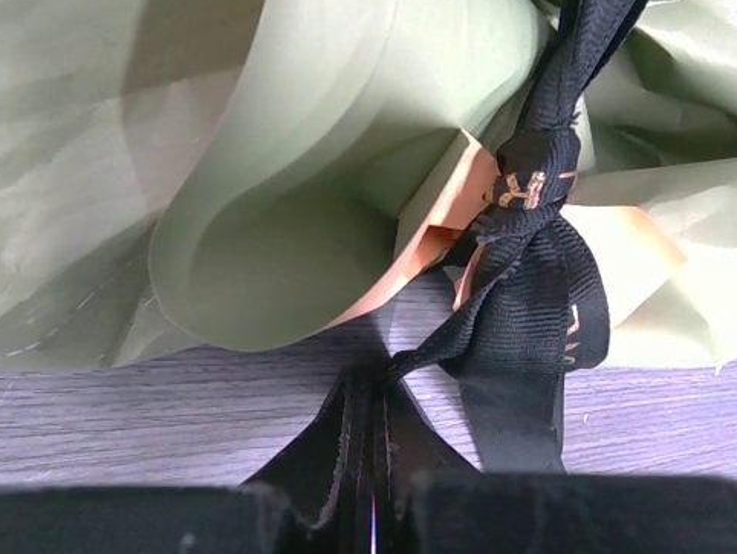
camera-nearest of the spot at x=569, y=109 and the spot at x=89, y=413:
The spot at x=569, y=109.
the spot at x=324, y=438 depth estimate:
3.8 in.
camera-to-spot at x=675, y=280 distance:
4.8 in.
the spot at x=9, y=417 z distance from camera:
4.5 in.
depth at the spot at x=597, y=297:
4.4 in.
the spot at x=722, y=46 depth:
4.3 in.
